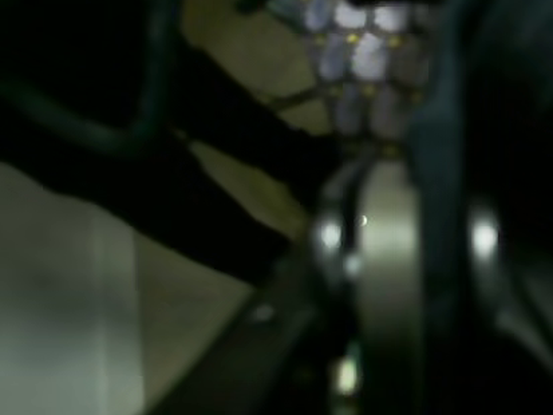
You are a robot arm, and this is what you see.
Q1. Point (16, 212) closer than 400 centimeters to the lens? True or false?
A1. True

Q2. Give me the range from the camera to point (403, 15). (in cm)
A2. 34 centimeters

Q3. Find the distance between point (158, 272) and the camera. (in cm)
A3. 168 centimeters

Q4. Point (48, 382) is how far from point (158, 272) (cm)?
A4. 33 centimeters

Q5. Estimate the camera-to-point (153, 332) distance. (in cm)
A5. 161 centimeters

